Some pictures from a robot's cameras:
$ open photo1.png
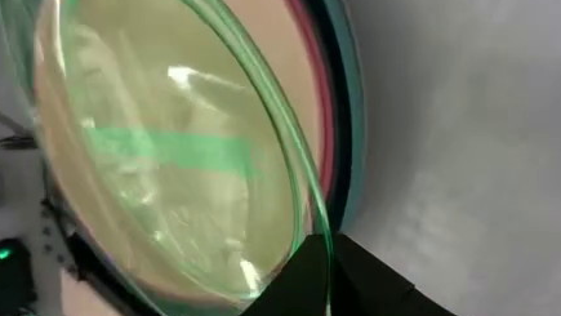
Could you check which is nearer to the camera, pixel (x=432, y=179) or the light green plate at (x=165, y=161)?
pixel (x=432, y=179)
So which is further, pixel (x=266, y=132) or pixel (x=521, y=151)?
pixel (x=266, y=132)
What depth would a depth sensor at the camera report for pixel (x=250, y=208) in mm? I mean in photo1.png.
209mm
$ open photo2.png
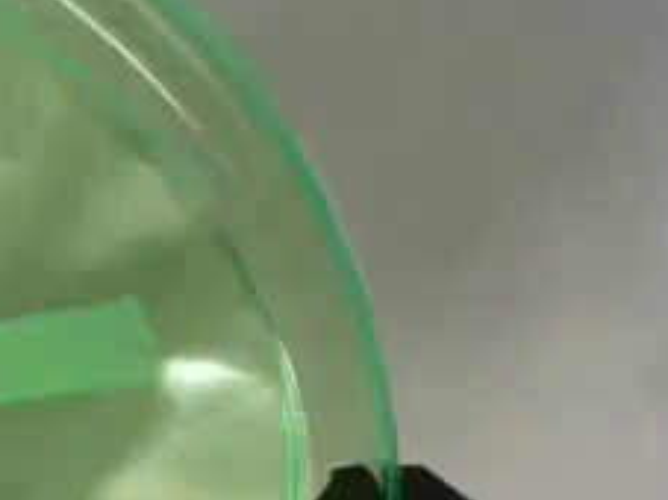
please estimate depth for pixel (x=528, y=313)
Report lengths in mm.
121mm
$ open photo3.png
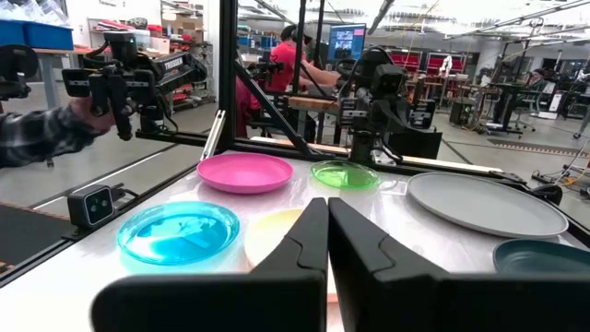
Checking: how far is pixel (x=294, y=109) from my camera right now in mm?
2262mm
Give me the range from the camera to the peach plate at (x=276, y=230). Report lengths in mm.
455mm
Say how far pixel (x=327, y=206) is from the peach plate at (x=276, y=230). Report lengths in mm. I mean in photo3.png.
370mm
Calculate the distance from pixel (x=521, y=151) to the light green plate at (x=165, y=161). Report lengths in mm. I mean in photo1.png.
171mm
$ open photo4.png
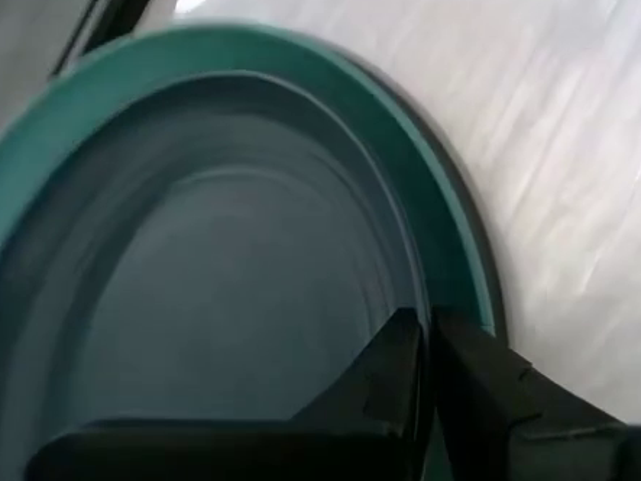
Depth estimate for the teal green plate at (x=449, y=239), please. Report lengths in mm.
130mm
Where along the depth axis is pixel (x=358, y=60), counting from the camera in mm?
191mm
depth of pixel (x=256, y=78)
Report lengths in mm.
160mm
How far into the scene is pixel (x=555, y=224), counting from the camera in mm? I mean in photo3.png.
502mm
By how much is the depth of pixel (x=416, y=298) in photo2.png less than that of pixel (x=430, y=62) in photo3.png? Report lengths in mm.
4748mm
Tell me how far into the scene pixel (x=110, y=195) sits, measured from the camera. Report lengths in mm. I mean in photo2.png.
124mm
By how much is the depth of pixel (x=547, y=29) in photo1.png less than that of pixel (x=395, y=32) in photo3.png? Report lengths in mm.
4694mm
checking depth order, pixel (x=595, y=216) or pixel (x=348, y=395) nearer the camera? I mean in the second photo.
pixel (x=595, y=216)
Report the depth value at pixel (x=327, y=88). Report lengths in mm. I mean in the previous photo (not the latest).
2213mm
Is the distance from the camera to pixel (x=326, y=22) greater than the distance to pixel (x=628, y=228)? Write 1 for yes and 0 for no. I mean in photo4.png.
1
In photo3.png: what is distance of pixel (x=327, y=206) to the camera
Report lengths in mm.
97mm
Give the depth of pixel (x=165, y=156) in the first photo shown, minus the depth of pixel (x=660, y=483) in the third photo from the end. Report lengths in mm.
92mm
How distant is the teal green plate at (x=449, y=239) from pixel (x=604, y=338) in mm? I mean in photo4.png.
57mm
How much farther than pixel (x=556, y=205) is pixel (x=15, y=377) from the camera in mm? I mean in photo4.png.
58mm
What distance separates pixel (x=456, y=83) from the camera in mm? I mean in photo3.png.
4922mm
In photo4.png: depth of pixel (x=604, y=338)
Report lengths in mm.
131mm
